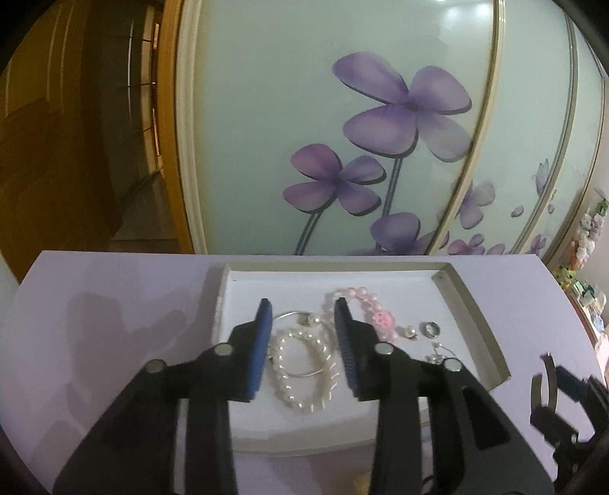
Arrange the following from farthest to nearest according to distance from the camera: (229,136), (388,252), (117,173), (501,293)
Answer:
(117,173) > (388,252) > (229,136) > (501,293)

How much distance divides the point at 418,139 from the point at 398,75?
18.8 centimetres

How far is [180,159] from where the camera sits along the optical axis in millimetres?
479

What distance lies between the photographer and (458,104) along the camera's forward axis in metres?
0.458

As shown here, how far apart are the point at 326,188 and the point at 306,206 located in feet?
0.251

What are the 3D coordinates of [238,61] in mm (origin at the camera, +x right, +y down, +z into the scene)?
(-141, -402, 368)

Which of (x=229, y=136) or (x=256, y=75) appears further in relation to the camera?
(x=229, y=136)

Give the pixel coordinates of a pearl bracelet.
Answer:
[305, 366]

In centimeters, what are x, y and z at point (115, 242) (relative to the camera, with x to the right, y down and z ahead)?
(-140.9, -4.5, 132.8)

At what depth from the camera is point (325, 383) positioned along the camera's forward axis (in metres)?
0.180

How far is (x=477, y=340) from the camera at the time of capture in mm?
212

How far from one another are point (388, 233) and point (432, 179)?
0.231 metres

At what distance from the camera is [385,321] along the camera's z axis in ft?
0.745

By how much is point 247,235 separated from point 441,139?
2.105 ft

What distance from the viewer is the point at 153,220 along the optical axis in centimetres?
160.7

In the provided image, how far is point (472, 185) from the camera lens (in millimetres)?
676

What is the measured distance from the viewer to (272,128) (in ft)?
1.602

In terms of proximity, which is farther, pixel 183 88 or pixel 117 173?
pixel 117 173
